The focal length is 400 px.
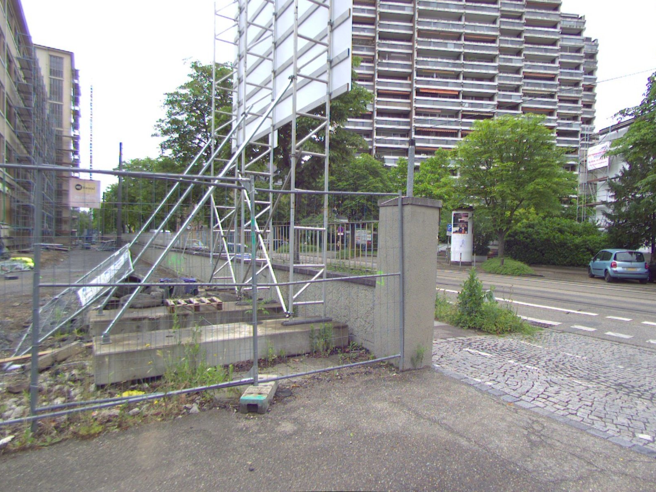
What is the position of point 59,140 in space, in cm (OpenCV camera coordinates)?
(-4156, -1574, 6421)

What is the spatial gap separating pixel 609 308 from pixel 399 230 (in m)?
8.55

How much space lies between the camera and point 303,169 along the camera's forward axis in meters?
15.8

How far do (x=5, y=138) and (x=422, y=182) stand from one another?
40.2 meters

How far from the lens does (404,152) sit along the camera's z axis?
4.95 m

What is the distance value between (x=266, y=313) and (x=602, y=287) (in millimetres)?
13515

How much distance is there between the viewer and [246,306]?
685cm

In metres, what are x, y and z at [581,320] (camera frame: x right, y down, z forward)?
(5.62, 1.59, 8.73)

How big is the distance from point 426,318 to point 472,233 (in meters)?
27.8

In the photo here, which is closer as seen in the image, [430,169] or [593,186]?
[593,186]

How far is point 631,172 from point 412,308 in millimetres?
25628

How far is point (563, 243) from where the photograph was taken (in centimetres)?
2752

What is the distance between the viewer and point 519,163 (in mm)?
28725

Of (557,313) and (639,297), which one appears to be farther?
(639,297)

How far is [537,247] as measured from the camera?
95.8ft

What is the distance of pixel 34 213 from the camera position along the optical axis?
123 inches

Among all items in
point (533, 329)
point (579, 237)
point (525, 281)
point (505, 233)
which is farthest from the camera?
point (505, 233)

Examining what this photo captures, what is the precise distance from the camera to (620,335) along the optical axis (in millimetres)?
7628

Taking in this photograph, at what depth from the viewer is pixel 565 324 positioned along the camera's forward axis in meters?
8.49

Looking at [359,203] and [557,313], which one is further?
[359,203]

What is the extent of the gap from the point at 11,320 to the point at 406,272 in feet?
21.7

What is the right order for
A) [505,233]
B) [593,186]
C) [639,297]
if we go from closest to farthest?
[639,297] → [505,233] → [593,186]

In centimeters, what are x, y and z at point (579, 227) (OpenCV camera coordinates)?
(1867, -130, 2927)
